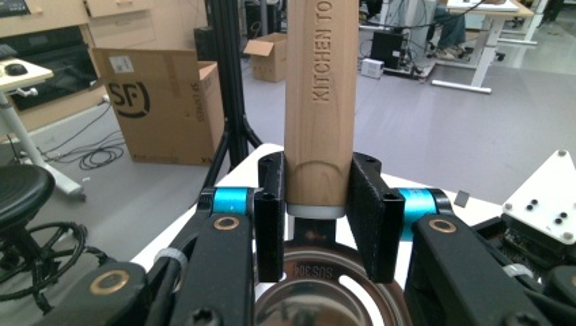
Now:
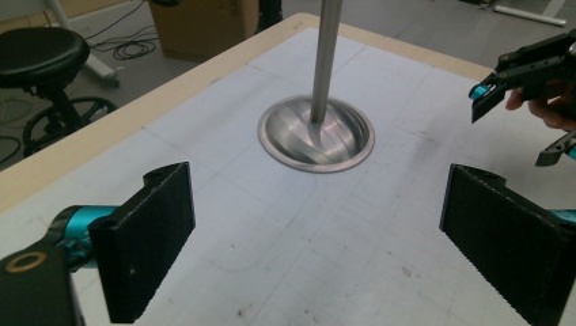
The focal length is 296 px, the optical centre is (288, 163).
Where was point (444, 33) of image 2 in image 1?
[394, 109]
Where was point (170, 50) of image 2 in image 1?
[138, 155]
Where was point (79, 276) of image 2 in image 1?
out of view
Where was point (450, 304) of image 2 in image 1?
out of view
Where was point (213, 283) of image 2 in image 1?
out of view
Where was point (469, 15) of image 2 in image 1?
[411, 91]
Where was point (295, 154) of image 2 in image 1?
out of view
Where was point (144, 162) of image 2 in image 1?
out of view
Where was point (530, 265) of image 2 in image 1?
on the gripper
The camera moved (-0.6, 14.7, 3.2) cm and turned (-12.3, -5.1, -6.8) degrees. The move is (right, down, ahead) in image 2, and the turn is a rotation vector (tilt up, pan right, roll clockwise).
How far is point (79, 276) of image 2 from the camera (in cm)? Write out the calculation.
Same point in image 1: out of view, so can't triangulate
Estimated depth: about 24.1 cm
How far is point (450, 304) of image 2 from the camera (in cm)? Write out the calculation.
Same point in image 1: out of view, so can't triangulate
Estimated depth: about 24.0 cm
